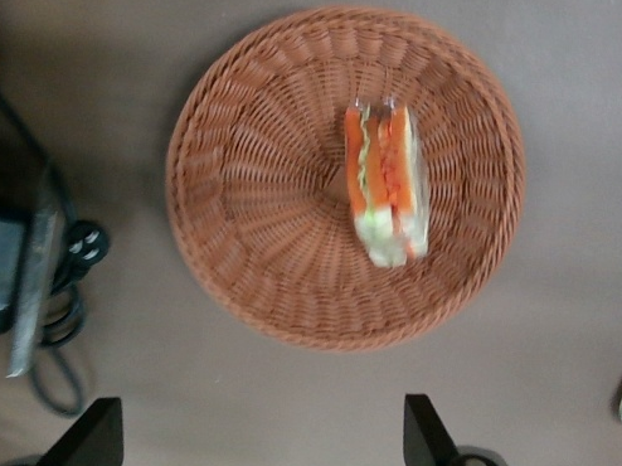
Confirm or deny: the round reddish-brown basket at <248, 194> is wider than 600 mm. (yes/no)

no

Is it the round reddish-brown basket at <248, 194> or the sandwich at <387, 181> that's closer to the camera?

The sandwich, I think.

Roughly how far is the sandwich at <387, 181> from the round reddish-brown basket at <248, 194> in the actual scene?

Around 14.8 cm.

